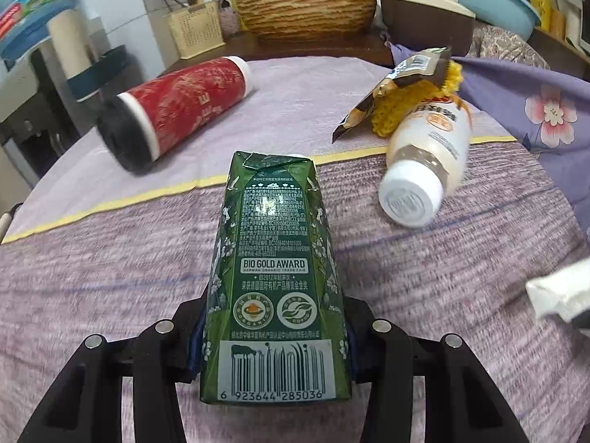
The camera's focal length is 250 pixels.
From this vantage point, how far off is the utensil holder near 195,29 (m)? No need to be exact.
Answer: 0.54 m
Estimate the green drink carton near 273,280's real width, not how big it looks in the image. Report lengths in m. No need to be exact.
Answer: 0.05 m
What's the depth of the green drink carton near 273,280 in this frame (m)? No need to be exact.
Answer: 0.08 m
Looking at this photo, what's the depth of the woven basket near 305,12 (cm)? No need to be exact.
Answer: 41 cm
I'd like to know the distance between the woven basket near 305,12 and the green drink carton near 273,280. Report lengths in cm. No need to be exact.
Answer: 57 cm
